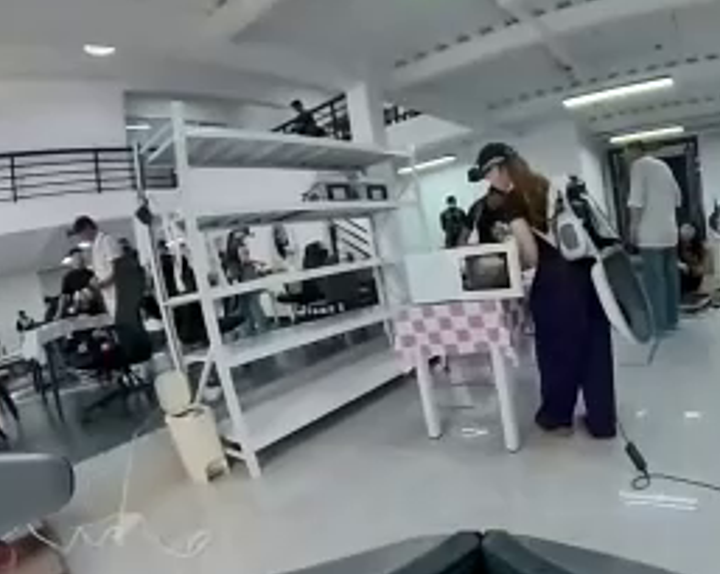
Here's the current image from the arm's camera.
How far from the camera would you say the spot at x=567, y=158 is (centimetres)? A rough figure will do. 474
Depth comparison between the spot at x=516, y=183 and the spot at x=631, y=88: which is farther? spot at x=631, y=88
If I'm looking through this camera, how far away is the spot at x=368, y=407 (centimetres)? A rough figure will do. 296
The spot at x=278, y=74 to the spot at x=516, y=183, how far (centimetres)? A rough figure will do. 242
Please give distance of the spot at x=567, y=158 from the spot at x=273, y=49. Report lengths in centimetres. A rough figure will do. 355
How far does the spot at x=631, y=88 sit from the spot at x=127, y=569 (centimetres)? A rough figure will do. 555
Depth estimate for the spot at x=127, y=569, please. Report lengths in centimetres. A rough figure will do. 157
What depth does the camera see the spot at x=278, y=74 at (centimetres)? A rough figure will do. 339
